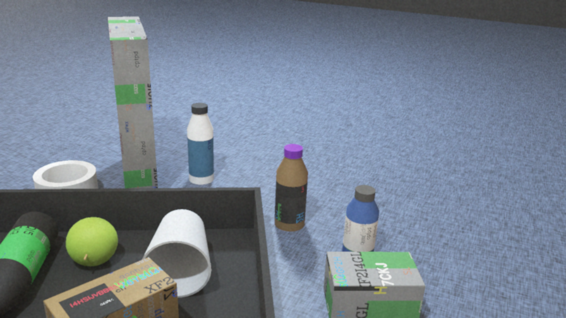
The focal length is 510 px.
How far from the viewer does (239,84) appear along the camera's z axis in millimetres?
1590

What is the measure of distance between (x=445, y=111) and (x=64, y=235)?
1.050 metres

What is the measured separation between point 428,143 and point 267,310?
774mm

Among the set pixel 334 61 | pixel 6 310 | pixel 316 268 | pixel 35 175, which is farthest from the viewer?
pixel 334 61

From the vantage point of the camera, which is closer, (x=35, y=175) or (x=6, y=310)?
(x=6, y=310)

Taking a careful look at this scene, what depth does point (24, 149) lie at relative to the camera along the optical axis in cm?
109.7

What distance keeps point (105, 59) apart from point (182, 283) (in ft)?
4.278

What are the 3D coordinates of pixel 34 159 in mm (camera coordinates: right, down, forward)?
(-511, 1, 1058)

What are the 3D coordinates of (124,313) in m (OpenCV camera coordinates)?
(-0.173, 0.169, 0.561)

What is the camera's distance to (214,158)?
1.099 metres

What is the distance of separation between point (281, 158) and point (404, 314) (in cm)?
52.4

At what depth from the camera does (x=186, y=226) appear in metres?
0.693

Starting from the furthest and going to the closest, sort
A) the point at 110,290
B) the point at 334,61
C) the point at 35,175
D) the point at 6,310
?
1. the point at 334,61
2. the point at 35,175
3. the point at 6,310
4. the point at 110,290

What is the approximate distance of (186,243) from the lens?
65.3cm

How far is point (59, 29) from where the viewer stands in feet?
7.265

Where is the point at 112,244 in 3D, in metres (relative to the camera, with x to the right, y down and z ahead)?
(-0.241, 0.121, 0.725)

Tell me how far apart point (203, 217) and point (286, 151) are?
17.4 cm

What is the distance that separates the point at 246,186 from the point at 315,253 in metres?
0.246

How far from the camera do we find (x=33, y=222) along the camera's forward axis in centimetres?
73.2

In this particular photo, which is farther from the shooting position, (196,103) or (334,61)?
(334,61)

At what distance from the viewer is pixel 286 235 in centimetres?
84.1

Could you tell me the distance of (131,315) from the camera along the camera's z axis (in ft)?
1.862

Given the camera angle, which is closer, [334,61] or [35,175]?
[35,175]
